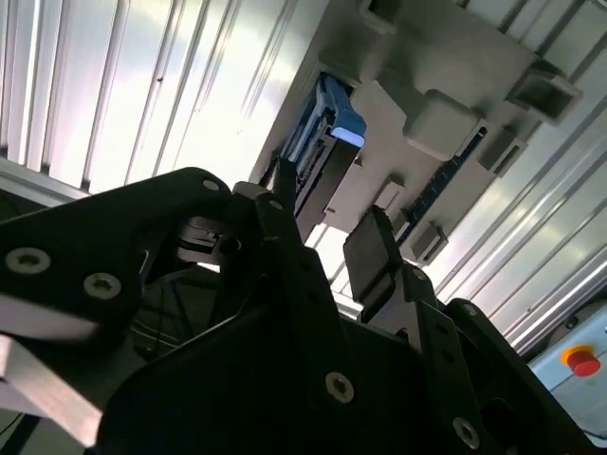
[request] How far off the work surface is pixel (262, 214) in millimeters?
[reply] 251 millimetres
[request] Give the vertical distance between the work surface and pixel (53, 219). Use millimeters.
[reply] 281 millimetres
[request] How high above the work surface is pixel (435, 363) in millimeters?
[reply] 288 millimetres
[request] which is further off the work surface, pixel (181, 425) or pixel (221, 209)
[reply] pixel (181, 425)
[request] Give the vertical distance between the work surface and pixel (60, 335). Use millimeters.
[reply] 301 millimetres
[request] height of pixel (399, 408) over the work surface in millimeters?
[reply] 298 millimetres
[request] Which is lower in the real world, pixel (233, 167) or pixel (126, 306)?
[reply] pixel (233, 167)
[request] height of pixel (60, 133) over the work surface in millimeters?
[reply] 0 millimetres
